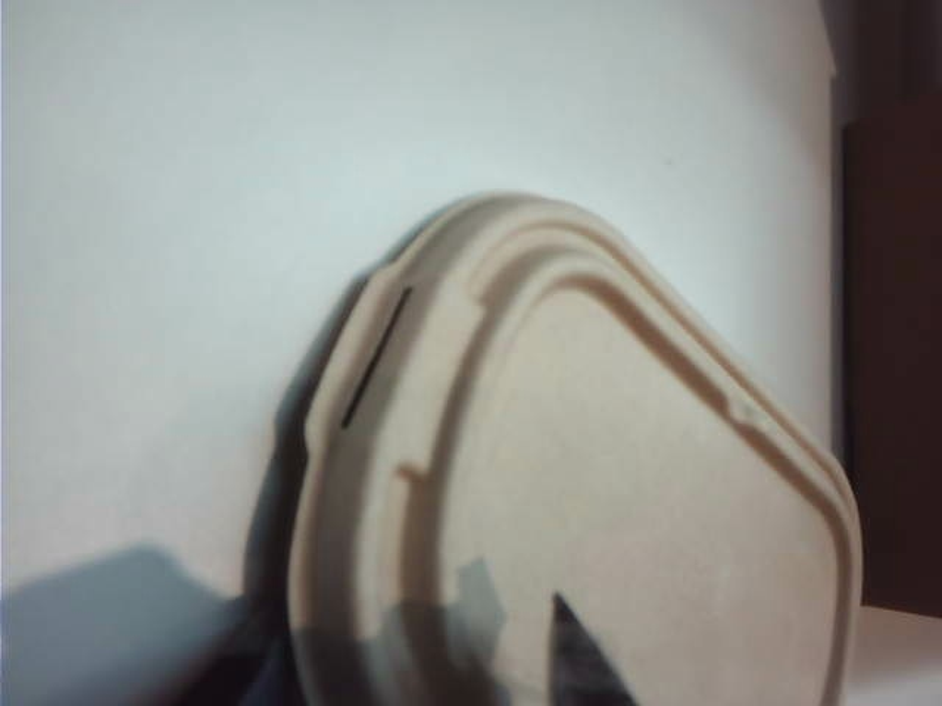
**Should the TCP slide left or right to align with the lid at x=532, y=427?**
right

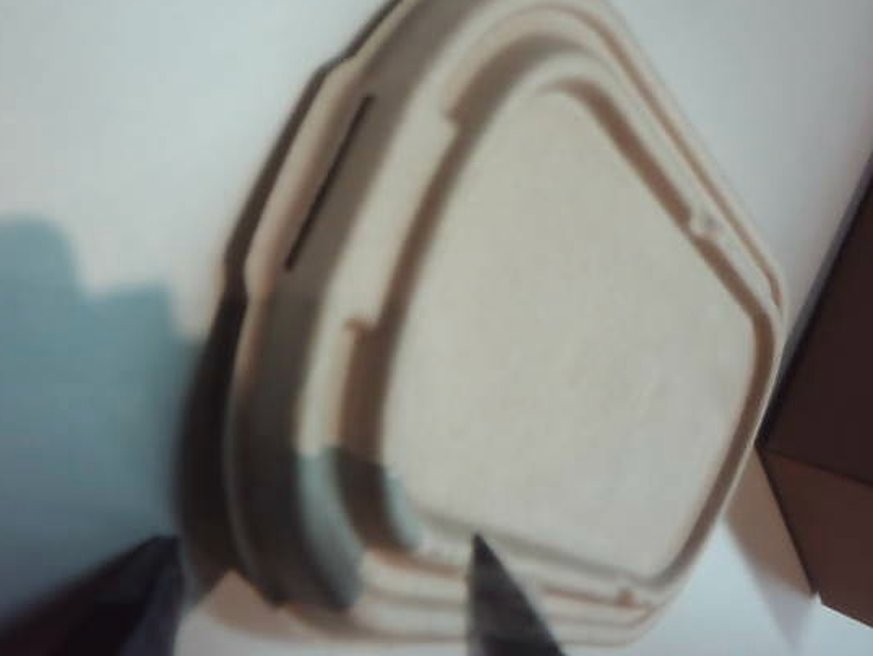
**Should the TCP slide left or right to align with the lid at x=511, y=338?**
right

